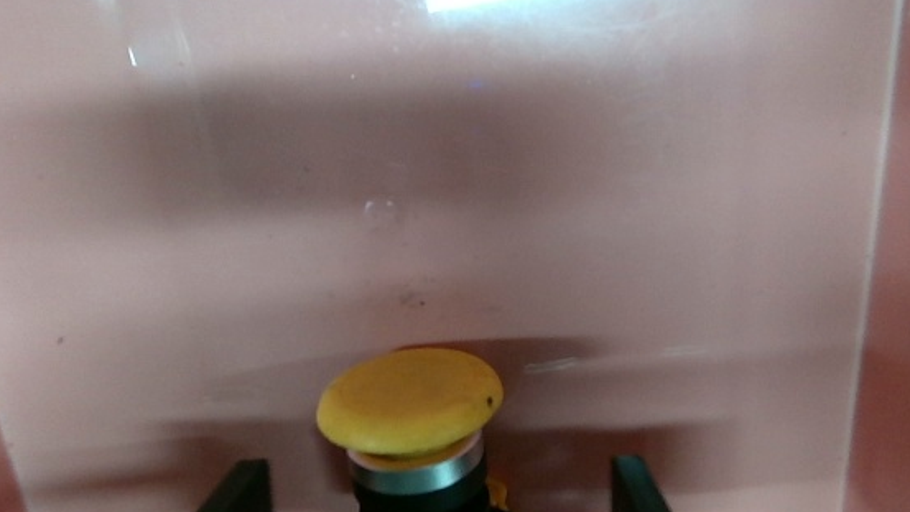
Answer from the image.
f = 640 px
**In the image, is the bin near (695, 178) down or up with respect to the button near (423, 509)?**
up

**In the frame, is the button near (423, 509) to the right or to the left of the bin near (695, 178)?**
left

